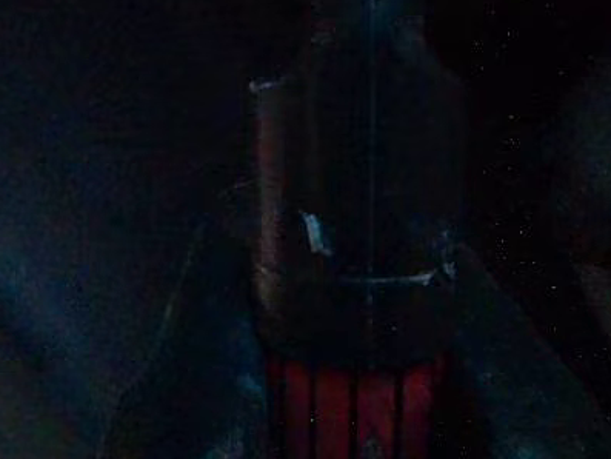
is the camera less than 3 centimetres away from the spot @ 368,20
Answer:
no
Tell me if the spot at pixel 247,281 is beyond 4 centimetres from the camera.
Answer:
yes
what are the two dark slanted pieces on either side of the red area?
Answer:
likely the gripper's fingers
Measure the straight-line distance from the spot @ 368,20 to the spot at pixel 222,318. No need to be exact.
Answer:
3 centimetres
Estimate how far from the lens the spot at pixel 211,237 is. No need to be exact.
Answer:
8 centimetres
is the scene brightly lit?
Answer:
no, it's very dark
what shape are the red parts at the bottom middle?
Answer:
upright rectangular strips
